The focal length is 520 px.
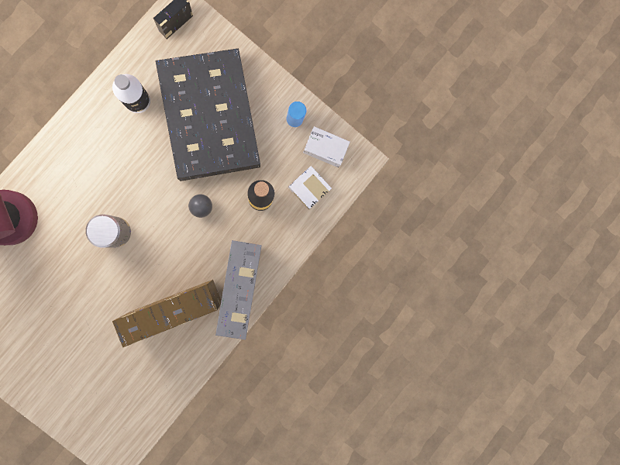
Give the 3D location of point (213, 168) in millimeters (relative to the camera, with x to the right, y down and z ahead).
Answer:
(-229, -151, 1233)

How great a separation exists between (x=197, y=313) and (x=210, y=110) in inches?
18.83

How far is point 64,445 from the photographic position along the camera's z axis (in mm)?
1234

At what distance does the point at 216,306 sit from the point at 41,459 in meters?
1.184

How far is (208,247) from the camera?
128.0cm

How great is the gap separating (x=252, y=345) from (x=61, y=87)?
1.149 m

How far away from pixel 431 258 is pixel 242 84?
106.4 centimetres

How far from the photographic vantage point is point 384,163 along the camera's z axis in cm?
133.0

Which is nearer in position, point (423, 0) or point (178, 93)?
point (178, 93)

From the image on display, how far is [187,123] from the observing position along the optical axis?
1229 mm

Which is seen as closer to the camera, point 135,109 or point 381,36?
point 135,109

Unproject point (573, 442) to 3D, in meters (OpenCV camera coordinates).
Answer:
(1.022, 0.817, 2.021)

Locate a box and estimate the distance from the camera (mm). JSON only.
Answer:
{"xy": [309, 187], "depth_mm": 1282}

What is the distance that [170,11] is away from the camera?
1208mm

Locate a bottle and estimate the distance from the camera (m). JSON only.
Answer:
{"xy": [131, 93], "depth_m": 1.151}

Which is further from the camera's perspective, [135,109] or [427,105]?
[427,105]

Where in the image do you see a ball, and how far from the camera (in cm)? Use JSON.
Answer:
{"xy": [200, 205], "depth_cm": 122.4}

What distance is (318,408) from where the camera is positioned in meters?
1.922

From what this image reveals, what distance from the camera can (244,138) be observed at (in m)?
1.242

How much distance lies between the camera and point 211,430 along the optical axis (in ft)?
6.169
